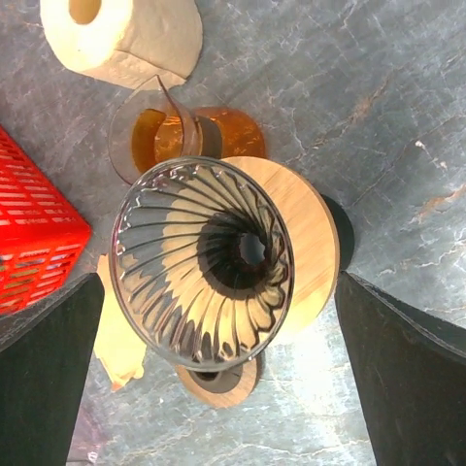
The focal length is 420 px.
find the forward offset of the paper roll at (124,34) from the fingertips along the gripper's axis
About 10.2 inches, forward only.
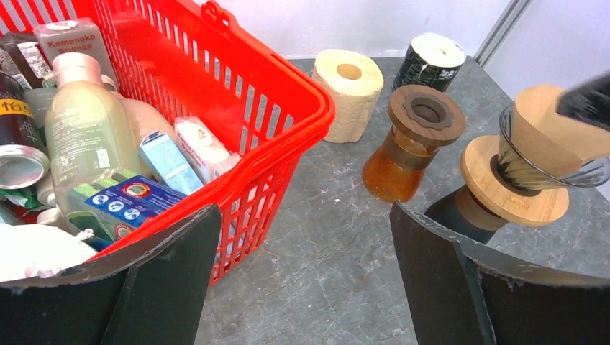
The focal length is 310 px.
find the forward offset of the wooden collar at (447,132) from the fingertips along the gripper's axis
About 7.7 inches, forward only.
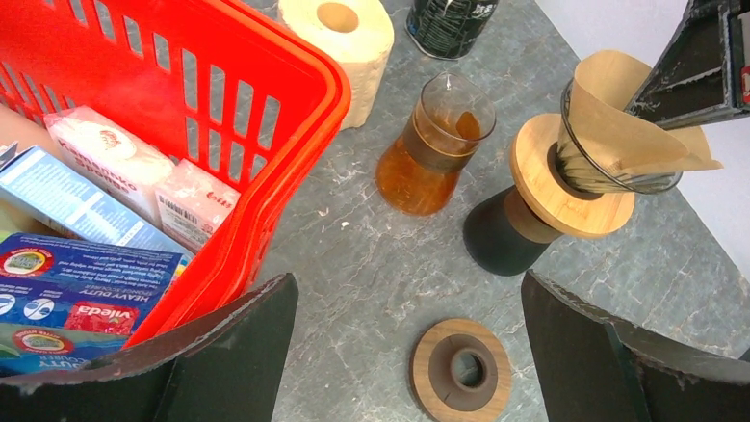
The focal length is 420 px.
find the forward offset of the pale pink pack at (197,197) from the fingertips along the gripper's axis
About 4.1 inches, forward only.
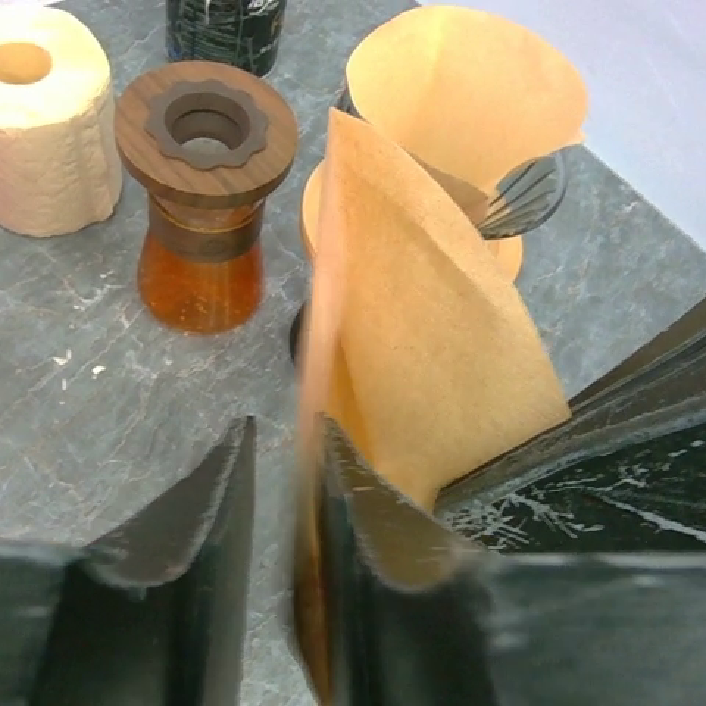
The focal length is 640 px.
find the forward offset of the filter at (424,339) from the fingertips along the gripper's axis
About 0.3 inches, forward only.
